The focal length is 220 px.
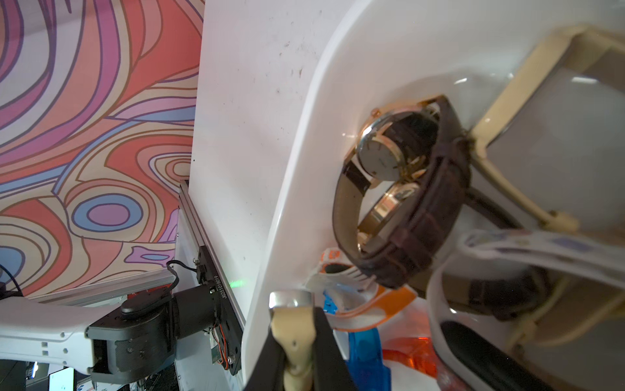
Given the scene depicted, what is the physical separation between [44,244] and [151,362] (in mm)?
391

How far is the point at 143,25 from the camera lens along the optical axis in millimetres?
369

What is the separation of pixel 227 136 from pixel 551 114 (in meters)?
0.32

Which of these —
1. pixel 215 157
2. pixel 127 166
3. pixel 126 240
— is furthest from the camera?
pixel 126 240

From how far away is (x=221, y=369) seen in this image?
14.62 inches

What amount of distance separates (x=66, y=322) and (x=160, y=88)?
373 millimetres

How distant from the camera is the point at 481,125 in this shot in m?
0.07

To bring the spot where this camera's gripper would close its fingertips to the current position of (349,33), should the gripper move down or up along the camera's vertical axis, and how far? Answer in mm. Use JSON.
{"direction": "up", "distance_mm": 103}

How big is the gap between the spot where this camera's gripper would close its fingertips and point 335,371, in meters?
0.04

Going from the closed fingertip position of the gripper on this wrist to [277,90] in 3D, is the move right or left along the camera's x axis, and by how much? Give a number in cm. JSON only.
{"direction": "left", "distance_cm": 2.8}

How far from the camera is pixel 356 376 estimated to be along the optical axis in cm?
6.2

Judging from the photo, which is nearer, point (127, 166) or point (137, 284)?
point (127, 166)

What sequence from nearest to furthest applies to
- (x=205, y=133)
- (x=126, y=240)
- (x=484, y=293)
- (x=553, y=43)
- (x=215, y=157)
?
(x=553, y=43), (x=484, y=293), (x=215, y=157), (x=205, y=133), (x=126, y=240)

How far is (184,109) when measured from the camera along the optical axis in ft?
1.51

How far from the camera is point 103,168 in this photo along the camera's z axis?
0.44 metres

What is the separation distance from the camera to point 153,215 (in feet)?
1.78

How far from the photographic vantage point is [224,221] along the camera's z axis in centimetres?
34.2

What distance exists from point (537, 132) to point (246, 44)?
289 mm

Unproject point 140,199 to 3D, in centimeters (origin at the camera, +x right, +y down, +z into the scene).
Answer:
(-37.7, 1.0, 50.5)

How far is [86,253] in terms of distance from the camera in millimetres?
498

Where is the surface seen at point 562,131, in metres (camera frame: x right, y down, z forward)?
(0.094, -0.021, 0.079)

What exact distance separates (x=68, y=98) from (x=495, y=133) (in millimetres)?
558

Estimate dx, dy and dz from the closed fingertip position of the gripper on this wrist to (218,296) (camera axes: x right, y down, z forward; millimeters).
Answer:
(-134, 97, 248)

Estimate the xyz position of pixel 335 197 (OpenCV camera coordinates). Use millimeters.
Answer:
(15, 1, 102)

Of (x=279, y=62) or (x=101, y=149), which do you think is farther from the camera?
(x=101, y=149)

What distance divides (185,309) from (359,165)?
1.086 feet
